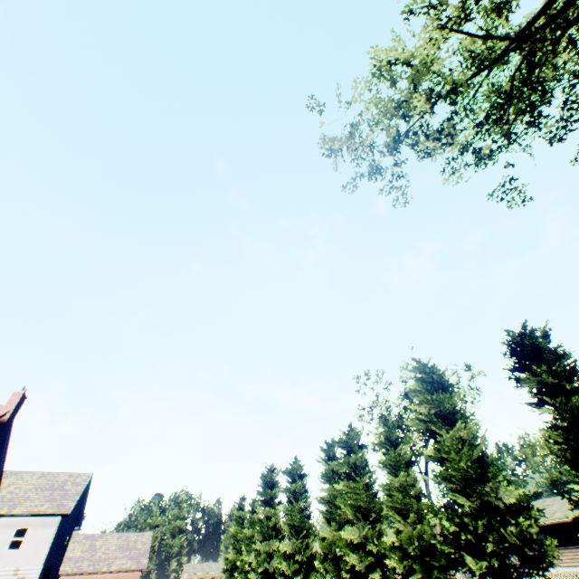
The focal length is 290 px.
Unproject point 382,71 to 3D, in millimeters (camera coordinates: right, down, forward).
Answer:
(3386, -7944, 10570)

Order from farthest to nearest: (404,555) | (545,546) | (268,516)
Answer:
(268,516), (404,555), (545,546)

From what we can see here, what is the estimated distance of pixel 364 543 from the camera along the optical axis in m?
22.0

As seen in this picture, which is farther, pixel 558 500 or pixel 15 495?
pixel 558 500

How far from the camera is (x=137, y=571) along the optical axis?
3972cm

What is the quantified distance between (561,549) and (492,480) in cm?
2381

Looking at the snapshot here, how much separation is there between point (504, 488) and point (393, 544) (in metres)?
9.15

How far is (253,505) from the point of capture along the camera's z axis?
1766 inches

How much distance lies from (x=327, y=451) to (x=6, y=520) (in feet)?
96.8

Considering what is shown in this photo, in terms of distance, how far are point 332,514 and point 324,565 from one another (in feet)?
12.2

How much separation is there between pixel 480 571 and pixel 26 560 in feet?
113

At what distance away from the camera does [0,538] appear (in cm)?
2464

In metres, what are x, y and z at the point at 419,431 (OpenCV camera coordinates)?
(19.09, 20.82, 42.56)

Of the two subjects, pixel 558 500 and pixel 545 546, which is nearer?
pixel 545 546

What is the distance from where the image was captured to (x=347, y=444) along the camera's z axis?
1057 inches

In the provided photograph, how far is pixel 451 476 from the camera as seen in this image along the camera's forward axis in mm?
17641

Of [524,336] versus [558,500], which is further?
[558,500]

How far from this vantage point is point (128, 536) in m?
44.6

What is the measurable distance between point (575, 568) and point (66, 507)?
48.2 metres

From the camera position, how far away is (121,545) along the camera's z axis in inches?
1686

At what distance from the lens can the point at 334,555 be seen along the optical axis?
82.1ft

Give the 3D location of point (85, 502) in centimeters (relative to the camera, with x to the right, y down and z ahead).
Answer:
(-2354, 2458, 3341)

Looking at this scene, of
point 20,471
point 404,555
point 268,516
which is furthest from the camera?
point 268,516
